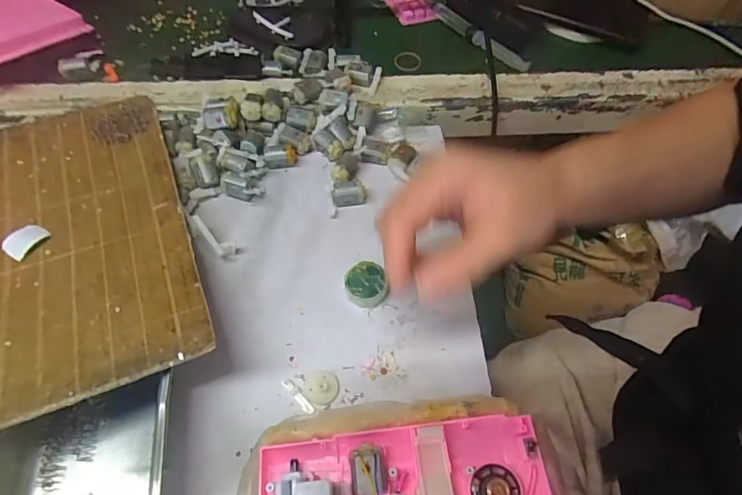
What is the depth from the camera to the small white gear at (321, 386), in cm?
30.9
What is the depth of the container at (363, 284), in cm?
34.3
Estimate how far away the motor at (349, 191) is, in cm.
38.3
